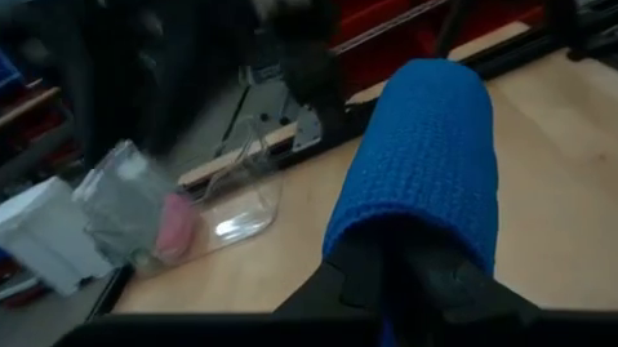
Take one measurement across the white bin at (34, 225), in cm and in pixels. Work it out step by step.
True size ≈ 63.4 cm
Edge pixels: (16, 197), (68, 293)
Apparent size = √((68 − 16)² + (293 − 197)²) = 109 px
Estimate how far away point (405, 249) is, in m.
0.081
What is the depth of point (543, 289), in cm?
31.2
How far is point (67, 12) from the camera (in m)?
0.208
